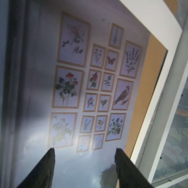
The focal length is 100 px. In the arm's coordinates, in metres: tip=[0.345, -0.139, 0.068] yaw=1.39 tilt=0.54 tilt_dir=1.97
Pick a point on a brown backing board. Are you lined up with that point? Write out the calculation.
Brown backing board: at (145, 84)
Spot straight below the gripper: (68, 129)
Error right in the image ~ 0.147 m
Error up in the image ~ 0.050 m
Image right, in the arm's axes = (cos(yaw), sin(yaw)) = (cos(1.39), sin(1.39)) = (0.180, 0.984)
Image up, in the arm's axes = (-sin(yaw), cos(yaw)) = (-0.984, 0.180)
Move = error right * image right + error up * image up = 0.147 * (0.180, 0.984) + 0.050 * (-0.984, 0.180) = (-0.023, 0.154) m
New position = tip + move = (0.345, -0.139) + (-0.023, 0.154) = (0.322, 0.015) m
Distance to move = sqrt((-0.023)**2 + 0.154**2) = 0.156 m
Lined up (within 0.02 m)? 0.156 >= 0.02, so no
